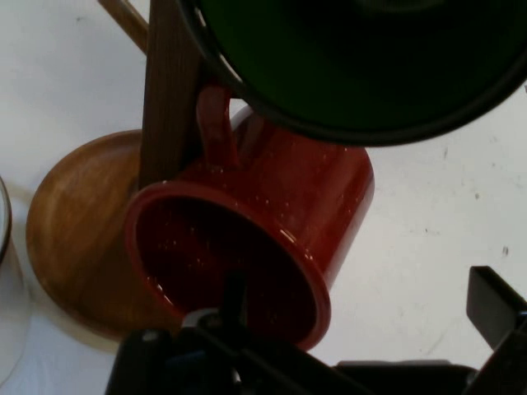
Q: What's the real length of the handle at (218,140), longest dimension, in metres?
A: 0.033 m.
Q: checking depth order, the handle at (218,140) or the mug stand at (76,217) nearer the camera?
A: The handle.
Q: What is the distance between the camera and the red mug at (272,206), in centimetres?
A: 19.0 cm.
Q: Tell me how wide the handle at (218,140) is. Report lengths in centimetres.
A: 1.2 cm.
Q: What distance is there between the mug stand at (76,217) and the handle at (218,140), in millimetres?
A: 145 mm.
